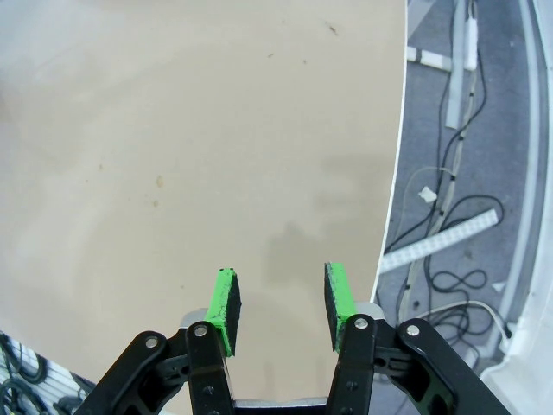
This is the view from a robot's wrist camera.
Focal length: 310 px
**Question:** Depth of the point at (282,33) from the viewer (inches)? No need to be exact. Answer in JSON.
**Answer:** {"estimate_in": 11}

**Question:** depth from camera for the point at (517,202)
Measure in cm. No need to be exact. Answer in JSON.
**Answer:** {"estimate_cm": 106}

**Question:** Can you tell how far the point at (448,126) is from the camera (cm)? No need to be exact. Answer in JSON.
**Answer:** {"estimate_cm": 107}

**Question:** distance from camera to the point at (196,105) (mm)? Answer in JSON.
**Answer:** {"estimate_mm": 287}

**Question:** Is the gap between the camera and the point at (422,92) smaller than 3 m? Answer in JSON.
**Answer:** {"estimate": true}

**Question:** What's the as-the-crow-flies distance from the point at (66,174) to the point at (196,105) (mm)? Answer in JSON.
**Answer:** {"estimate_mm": 181}

